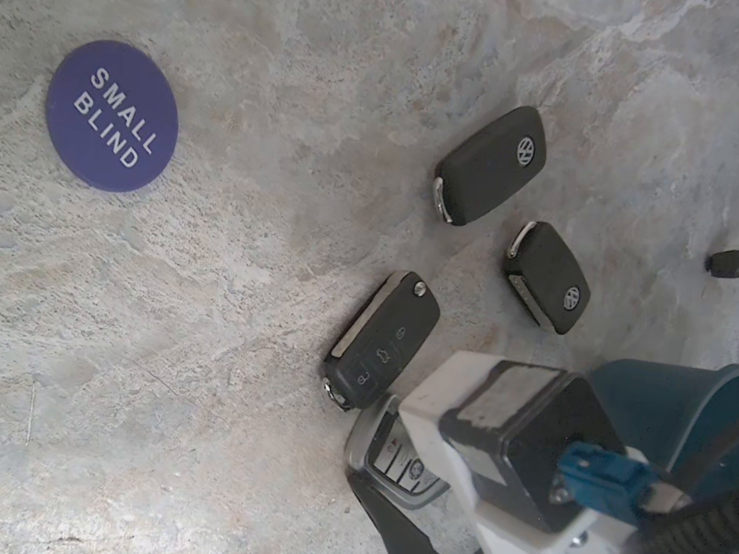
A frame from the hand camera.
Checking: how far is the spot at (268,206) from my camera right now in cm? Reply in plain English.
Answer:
It's about 21.3 cm away.
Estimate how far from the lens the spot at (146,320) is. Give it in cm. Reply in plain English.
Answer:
Approximately 18.2 cm.
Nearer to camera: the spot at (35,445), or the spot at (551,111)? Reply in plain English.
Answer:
The spot at (35,445) is the nearer one.
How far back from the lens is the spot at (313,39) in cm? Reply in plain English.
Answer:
21.7 cm or so.
